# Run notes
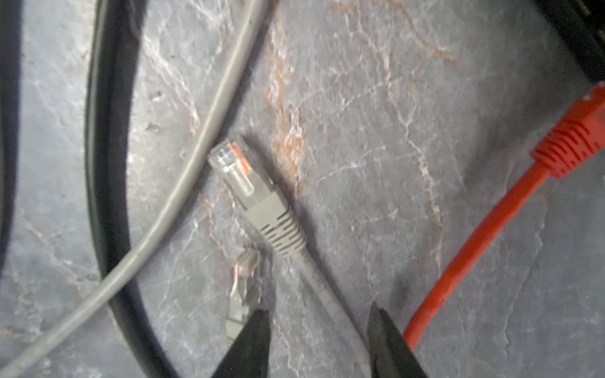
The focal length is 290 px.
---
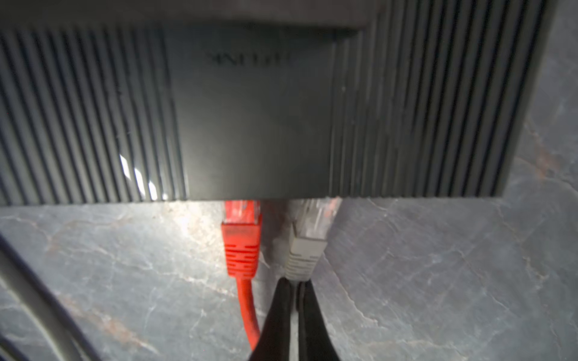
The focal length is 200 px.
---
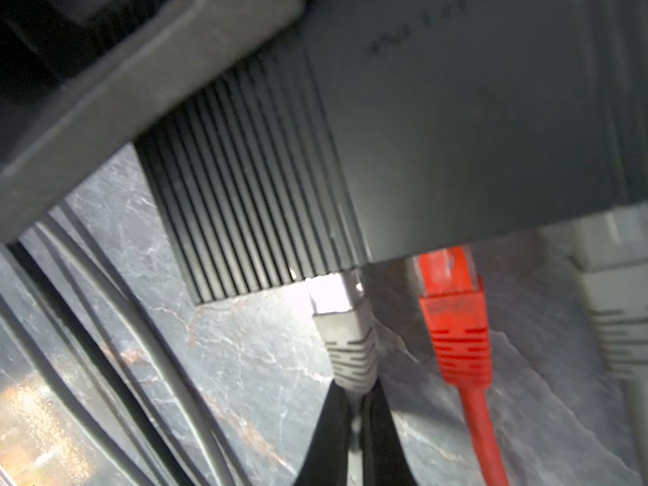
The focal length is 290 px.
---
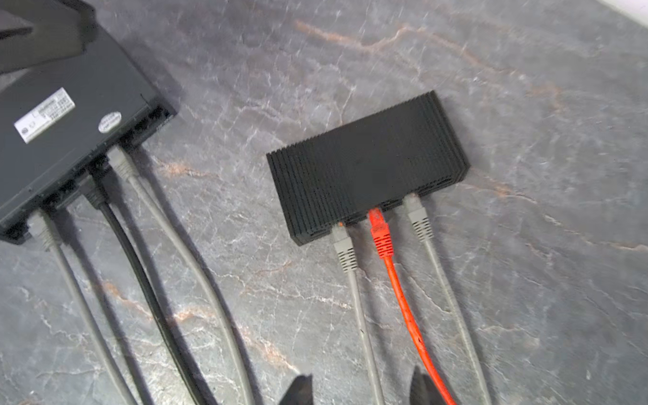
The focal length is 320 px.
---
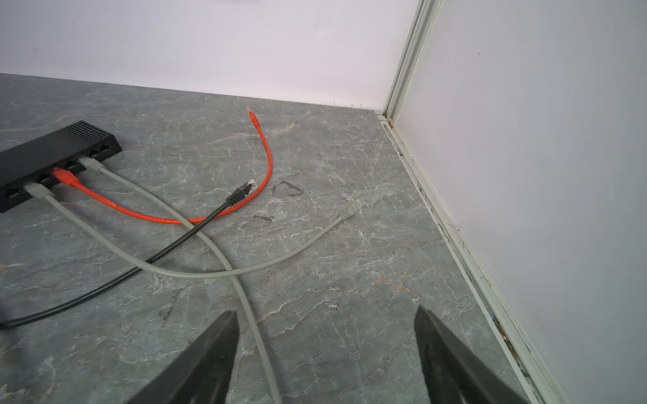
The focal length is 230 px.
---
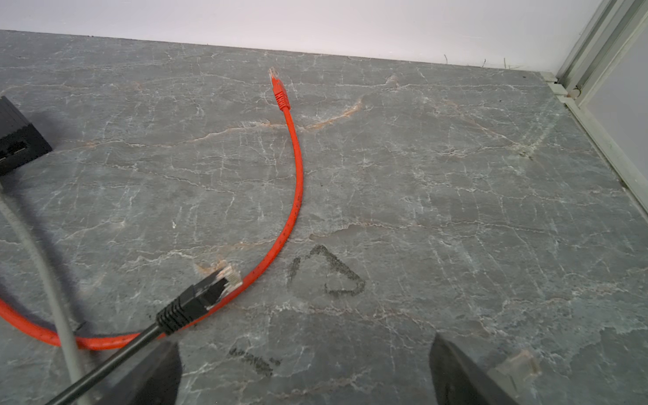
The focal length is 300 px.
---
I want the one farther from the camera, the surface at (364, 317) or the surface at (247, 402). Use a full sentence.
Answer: Of the surface at (364, 317) and the surface at (247, 402), the one sitting further away is the surface at (364, 317).
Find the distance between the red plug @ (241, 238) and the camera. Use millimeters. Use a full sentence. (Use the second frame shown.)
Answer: From where the picture was taken, the red plug @ (241, 238) is about 69 millimetres away.
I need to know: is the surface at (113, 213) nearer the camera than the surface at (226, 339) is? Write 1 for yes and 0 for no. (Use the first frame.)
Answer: 1
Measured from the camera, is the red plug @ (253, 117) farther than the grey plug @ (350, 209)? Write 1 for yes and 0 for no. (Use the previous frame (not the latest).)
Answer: 1
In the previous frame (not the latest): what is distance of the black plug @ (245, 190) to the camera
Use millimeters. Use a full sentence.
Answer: The camera sees the black plug @ (245, 190) at a depth of 297 millimetres.
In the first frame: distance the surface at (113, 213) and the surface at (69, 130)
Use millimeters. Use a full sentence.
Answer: The estimated distance from the surface at (69, 130) to the surface at (113, 213) is 29 millimetres.
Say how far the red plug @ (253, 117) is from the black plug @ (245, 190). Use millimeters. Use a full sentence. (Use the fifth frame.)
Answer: The black plug @ (245, 190) lies at a distance from the red plug @ (253, 117) of about 193 millimetres.
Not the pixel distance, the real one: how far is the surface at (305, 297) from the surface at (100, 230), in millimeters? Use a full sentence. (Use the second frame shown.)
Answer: The surface at (100, 230) lies at a distance from the surface at (305, 297) of about 90 millimetres.
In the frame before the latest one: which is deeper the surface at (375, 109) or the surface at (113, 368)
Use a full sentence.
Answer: Between the surface at (113, 368) and the surface at (375, 109), the one that lies farther from the camera is the surface at (375, 109).
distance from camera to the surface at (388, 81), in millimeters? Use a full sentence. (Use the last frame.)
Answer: The surface at (388, 81) has a depth from the camera of 345 millimetres.
